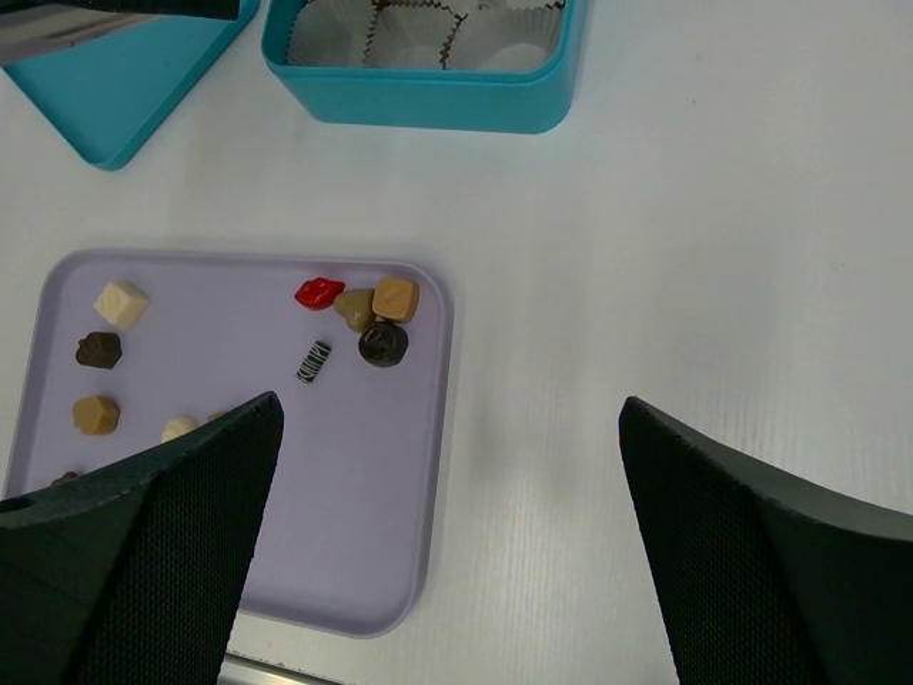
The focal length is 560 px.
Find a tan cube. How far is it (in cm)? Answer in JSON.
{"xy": [395, 297], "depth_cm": 33.6}
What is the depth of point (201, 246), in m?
0.391
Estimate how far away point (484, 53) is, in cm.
35.0
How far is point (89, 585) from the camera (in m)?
0.073
